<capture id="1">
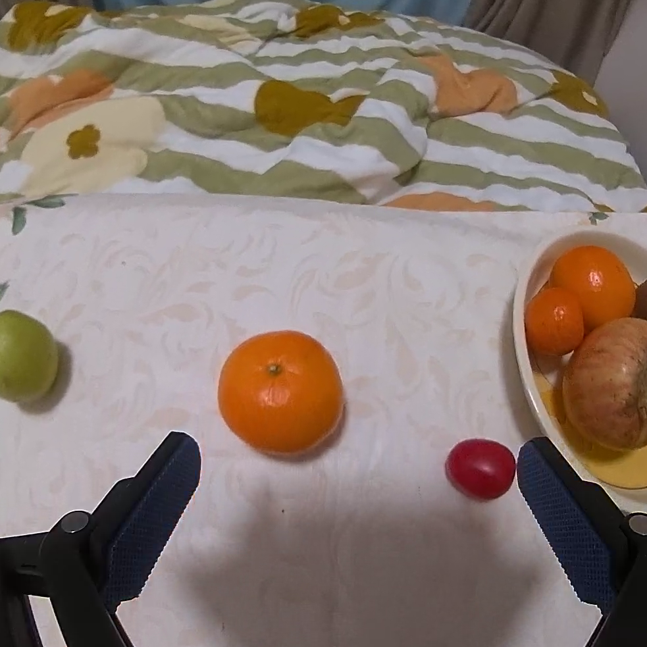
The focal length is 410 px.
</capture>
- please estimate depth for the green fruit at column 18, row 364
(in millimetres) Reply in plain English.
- Around 153 millimetres.
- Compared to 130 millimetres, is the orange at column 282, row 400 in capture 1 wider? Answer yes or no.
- no
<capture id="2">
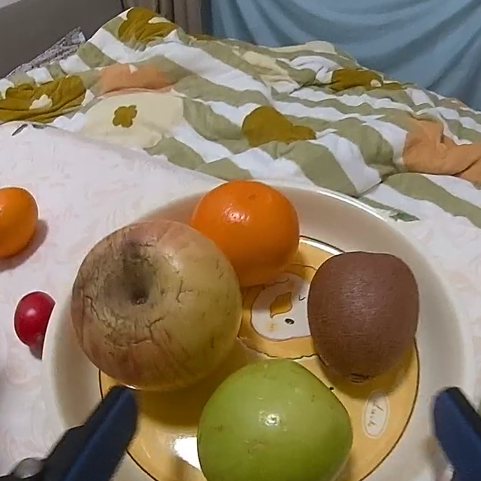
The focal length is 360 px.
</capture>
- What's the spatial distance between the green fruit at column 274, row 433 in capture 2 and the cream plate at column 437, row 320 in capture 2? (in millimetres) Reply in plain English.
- Just about 105 millimetres.
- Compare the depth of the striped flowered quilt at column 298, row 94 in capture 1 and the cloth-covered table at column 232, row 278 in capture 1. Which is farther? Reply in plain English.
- It would be the striped flowered quilt.
